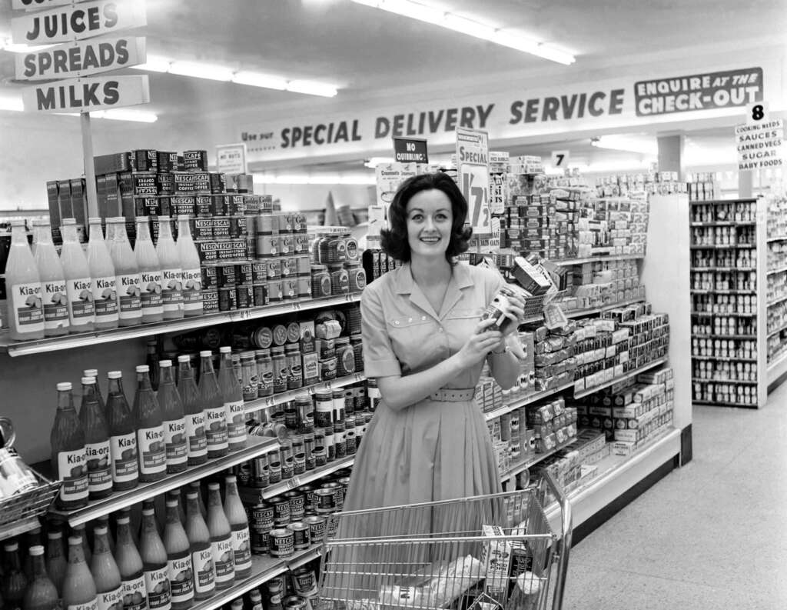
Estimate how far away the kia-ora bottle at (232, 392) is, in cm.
294.5
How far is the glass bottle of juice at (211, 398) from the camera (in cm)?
287.1
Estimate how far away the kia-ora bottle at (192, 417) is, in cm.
279.9
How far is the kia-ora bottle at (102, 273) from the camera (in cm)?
254.3
